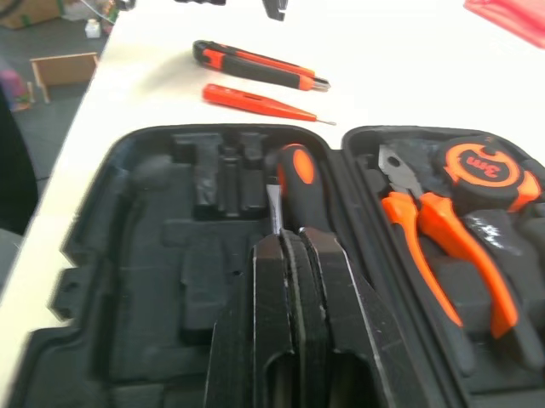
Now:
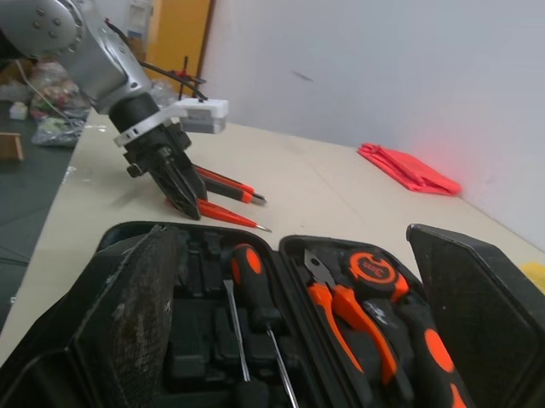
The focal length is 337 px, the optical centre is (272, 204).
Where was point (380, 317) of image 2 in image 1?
[491, 238]
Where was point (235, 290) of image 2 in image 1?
[282, 204]
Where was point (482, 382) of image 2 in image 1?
on the gripper
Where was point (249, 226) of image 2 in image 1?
[306, 120]
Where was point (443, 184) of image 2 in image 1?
out of view
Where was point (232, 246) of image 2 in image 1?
[278, 147]
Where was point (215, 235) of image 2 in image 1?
[255, 136]
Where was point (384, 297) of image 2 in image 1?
[499, 207]
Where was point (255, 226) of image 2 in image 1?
[313, 119]
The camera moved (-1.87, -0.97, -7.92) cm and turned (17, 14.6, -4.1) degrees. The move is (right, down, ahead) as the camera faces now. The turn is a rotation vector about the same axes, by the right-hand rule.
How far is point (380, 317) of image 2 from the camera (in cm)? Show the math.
In image 1: (491, 238)
Lens distortion: small
Without the rotation = (491, 238) rotated by (-17, -14.6, 4.1) degrees = (389, 347)
Parallax in y = 347 − 317 = 30 px
Pixels from centre = 347 − 204 = 143 px
Depth = (focal length × move down − pixels from centre × move ahead) ÷ parallax = (337 × (-0.97) − 143 × (-7.92)) ÷ 30 = (-326.89 − (-1132.56)) ÷ 30 = 805.67 ÷ 30 = 26.9 cm
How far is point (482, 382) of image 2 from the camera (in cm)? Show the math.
In image 1: it moves with the camera, so can't triangulate
Depth ≈ 6.7 cm
